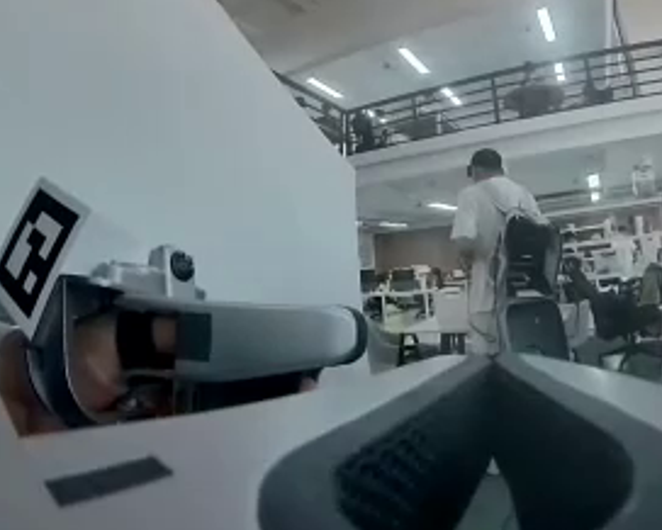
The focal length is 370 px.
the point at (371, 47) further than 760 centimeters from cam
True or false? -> False
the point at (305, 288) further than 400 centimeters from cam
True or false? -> False
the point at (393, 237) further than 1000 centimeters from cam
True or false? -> False
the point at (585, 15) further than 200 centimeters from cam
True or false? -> True
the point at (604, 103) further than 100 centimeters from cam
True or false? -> True
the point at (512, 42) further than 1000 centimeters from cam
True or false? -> False
